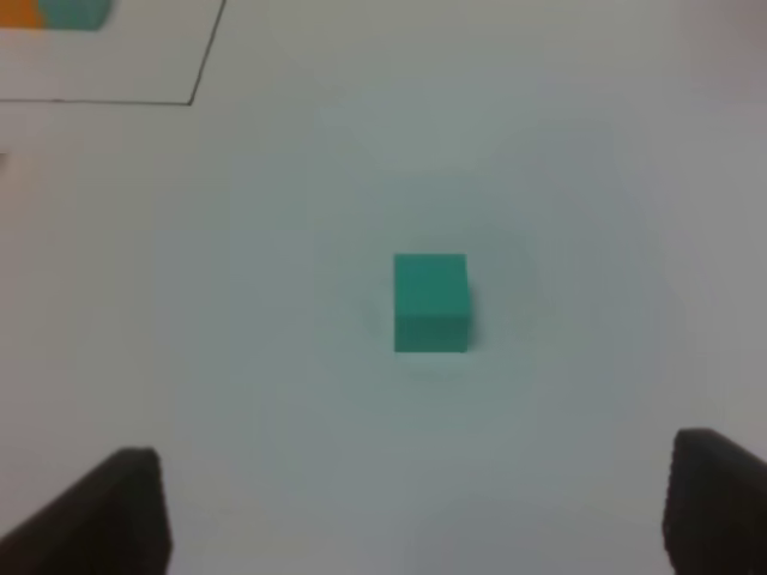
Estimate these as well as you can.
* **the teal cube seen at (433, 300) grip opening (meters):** 0.040
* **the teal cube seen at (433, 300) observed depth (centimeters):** 38.5
